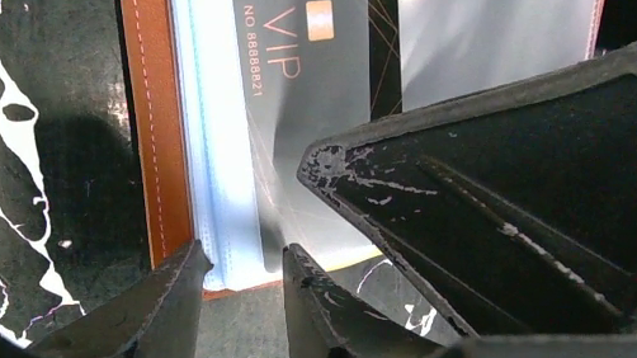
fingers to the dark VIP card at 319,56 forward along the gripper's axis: 4.3 cm.
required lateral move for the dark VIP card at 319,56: Right.
